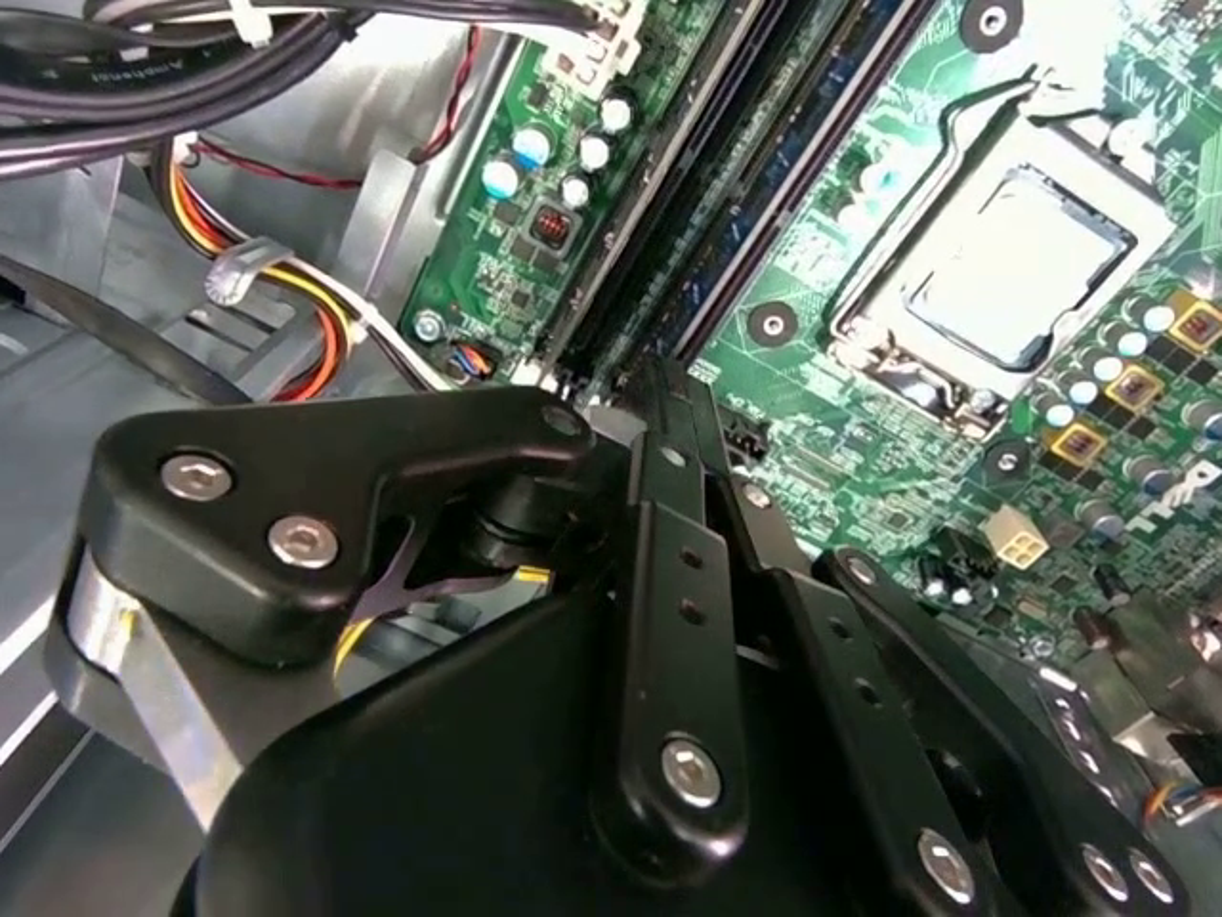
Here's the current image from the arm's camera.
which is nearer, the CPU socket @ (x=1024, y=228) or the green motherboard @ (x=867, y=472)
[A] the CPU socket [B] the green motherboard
A
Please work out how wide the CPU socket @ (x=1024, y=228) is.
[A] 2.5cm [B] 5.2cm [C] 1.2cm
B
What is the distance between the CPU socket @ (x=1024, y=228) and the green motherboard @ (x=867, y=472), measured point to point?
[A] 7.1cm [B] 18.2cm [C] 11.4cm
A
